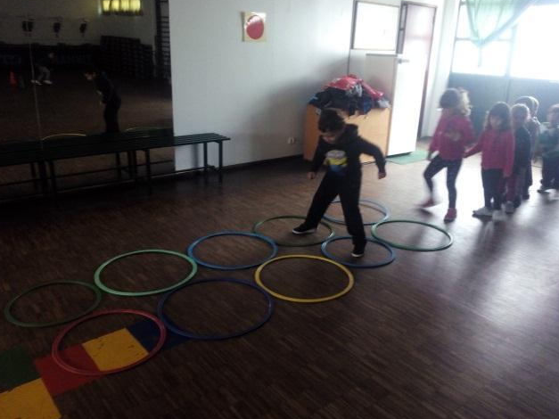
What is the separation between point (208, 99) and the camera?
648cm

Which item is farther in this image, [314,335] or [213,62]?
[213,62]

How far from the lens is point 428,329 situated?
3.24 metres

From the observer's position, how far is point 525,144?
5.50 meters

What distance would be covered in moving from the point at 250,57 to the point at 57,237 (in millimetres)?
3700

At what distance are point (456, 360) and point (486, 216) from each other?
2.95 meters

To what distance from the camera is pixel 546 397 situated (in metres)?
2.63

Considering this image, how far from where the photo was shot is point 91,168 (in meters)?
6.37

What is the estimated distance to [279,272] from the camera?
3.98 meters

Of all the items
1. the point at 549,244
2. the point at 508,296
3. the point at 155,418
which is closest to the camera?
the point at 155,418

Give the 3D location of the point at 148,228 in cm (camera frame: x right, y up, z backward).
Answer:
(-134, -20, -483)

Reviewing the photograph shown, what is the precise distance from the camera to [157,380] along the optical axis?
106 inches

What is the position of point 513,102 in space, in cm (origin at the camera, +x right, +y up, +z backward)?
(442, 203, -889)

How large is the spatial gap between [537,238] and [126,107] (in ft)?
16.4

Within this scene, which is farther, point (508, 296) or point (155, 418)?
point (508, 296)

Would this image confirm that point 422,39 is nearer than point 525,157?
No

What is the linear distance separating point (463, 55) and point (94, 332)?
8.89m

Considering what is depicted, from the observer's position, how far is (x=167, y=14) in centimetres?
577

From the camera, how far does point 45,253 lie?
13.8 feet

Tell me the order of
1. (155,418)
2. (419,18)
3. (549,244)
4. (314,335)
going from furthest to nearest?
(419,18), (549,244), (314,335), (155,418)

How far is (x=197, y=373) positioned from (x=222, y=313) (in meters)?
0.66

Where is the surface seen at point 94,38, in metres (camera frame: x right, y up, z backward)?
(-2.13, 1.96, -5.44)

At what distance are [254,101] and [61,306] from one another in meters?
4.44
